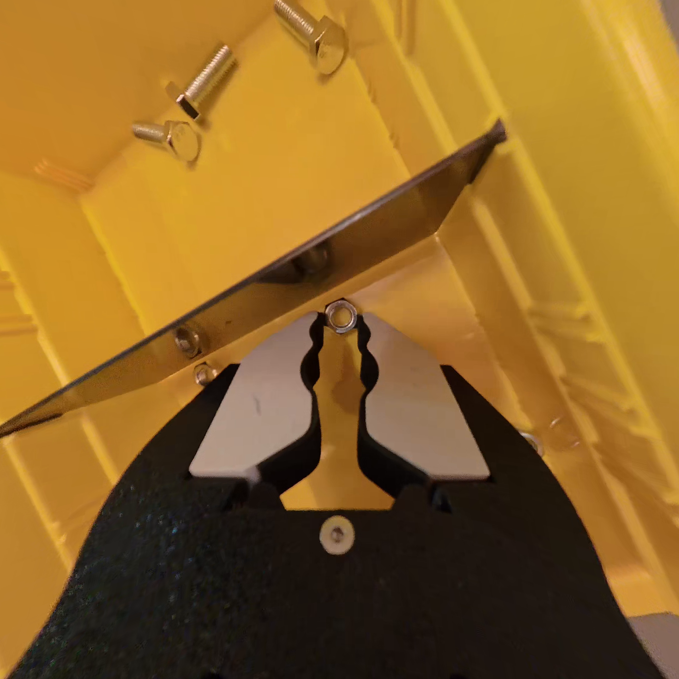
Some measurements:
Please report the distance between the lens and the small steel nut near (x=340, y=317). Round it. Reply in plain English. 0.14 metres.
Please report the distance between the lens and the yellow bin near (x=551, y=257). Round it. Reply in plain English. I'd estimate 0.07 metres.
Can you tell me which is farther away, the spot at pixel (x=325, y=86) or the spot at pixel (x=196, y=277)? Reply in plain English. That would be the spot at pixel (x=196, y=277).
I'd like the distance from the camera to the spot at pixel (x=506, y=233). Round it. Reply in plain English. 0.08 metres or so.
